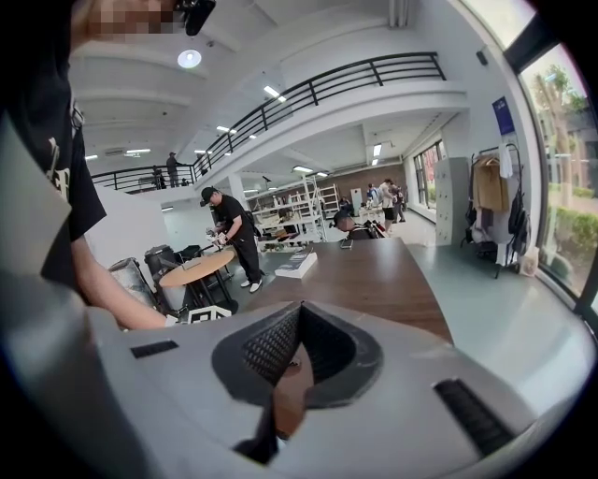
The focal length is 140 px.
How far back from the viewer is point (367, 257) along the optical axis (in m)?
0.83

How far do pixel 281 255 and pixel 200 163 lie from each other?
14.740 feet

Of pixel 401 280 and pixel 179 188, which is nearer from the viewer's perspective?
pixel 401 280

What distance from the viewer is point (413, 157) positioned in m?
4.14

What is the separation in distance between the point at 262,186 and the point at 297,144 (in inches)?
71.02

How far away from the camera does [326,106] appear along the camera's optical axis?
1.92 meters

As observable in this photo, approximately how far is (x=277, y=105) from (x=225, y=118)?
8.279 ft

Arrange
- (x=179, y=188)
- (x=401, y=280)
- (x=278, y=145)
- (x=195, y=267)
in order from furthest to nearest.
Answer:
(x=179, y=188) → (x=278, y=145) → (x=195, y=267) → (x=401, y=280)

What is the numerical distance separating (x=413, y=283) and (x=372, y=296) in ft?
0.66

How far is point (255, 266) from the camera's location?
2146 mm

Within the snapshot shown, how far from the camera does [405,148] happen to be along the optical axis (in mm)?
3933

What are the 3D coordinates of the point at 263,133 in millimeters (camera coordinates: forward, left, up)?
(2575, 797, 2161)

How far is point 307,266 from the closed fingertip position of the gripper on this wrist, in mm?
769

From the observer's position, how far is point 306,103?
230.0cm

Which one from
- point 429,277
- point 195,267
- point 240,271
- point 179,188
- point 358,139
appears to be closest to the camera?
point 195,267

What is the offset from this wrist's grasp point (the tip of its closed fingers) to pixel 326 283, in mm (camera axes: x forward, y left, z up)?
(573, -133, -192)

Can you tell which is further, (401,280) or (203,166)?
(203,166)

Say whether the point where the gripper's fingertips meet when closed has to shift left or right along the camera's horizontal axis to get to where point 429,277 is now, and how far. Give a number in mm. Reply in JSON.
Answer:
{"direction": "right", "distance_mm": 1909}

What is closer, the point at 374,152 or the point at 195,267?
the point at 195,267

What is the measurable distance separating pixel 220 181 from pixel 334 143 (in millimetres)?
3513

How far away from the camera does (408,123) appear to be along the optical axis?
2.24 meters

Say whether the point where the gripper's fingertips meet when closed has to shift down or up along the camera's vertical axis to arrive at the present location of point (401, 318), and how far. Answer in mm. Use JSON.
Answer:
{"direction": "down", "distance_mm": 227}

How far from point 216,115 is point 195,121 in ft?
2.75

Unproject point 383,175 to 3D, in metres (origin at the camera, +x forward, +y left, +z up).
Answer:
(5.020, -3.333, 2.417)

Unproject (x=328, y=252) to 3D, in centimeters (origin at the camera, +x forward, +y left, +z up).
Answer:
(104.8, -20.4, -12.9)

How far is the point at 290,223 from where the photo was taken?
128.04 inches

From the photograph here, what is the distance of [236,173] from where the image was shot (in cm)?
358.1
